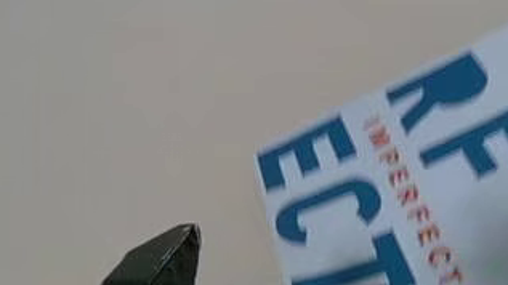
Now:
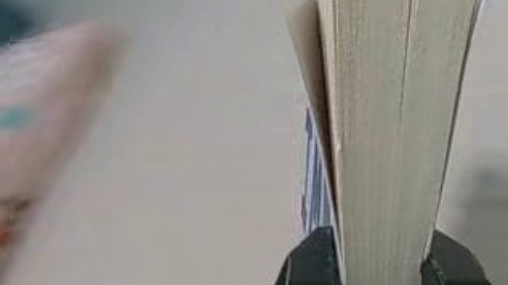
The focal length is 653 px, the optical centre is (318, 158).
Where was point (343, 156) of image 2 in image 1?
moved
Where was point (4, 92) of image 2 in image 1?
out of view
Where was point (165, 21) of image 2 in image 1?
out of view
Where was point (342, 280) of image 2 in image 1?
on the gripper
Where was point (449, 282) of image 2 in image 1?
on the gripper
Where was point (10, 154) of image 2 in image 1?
out of view
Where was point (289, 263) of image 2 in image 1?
on the gripper
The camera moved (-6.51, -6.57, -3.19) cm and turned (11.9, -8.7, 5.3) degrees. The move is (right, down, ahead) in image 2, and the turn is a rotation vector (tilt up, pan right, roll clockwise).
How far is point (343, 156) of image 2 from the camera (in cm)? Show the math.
In image 1: it moved, so can't triangulate
Depth by eye ~ 9.4 cm
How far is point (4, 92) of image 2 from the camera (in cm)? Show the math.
In image 1: out of view, so can't triangulate
Depth by eye ~ 81.3 cm
